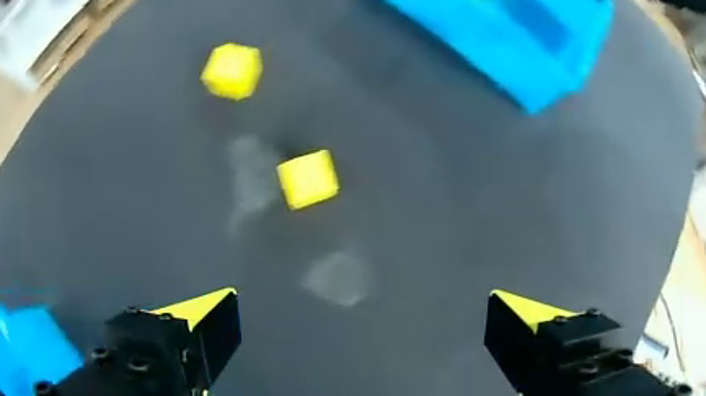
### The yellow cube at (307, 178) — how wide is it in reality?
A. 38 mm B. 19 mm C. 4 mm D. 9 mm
A

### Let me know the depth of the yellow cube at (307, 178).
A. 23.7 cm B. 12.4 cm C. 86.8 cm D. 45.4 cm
A

